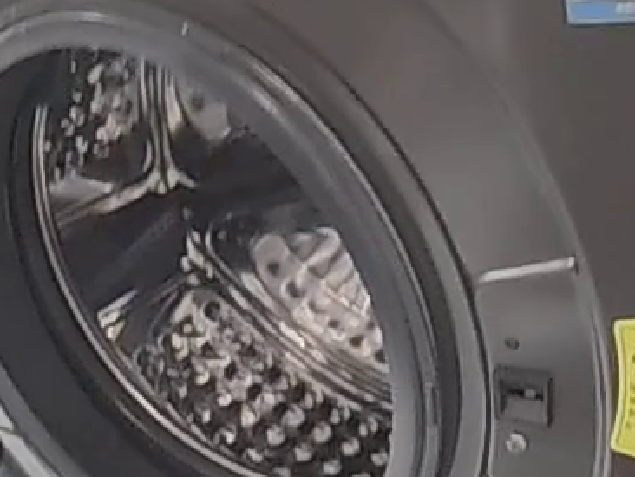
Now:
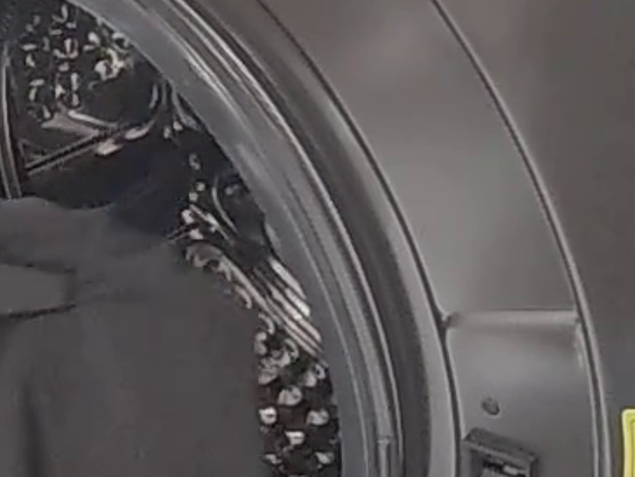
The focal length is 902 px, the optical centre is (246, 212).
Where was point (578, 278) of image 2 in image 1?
[574, 232]
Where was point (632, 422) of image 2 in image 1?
[621, 331]
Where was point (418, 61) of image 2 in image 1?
[444, 88]
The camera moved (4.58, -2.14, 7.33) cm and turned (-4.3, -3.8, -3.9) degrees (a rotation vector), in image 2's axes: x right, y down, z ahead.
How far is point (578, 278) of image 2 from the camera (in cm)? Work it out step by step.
Same point in image 1: (574, 232)
Lens distortion: too large to triangulate
Estimated depth: about 19.3 cm
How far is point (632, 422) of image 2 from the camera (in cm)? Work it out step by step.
Same point in image 1: (621, 331)
Lens distortion: too large to triangulate
Estimated depth: about 19.7 cm
